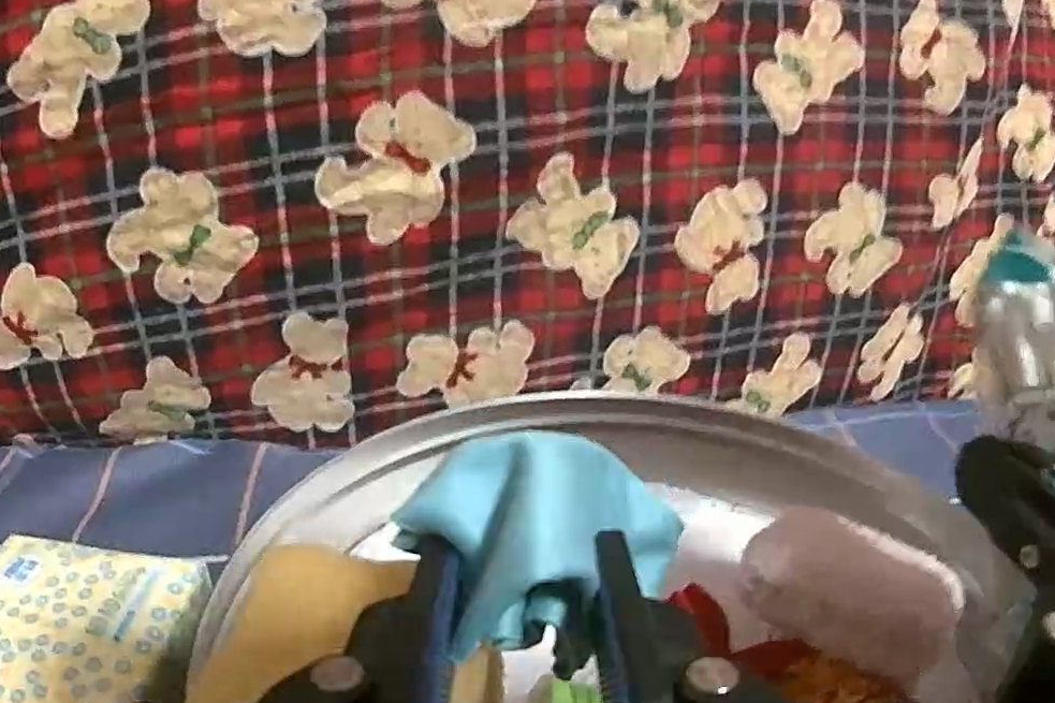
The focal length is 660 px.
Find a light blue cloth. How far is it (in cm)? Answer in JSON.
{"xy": [543, 533], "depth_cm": 10.5}
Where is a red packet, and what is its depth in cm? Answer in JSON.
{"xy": [811, 673], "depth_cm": 16.8}
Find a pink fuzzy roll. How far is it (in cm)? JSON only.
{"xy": [854, 598], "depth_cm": 16.3}
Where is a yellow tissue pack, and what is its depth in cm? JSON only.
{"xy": [27, 684], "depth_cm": 13.1}
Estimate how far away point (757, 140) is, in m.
0.339
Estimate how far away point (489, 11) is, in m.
0.270
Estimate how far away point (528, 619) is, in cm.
11.3
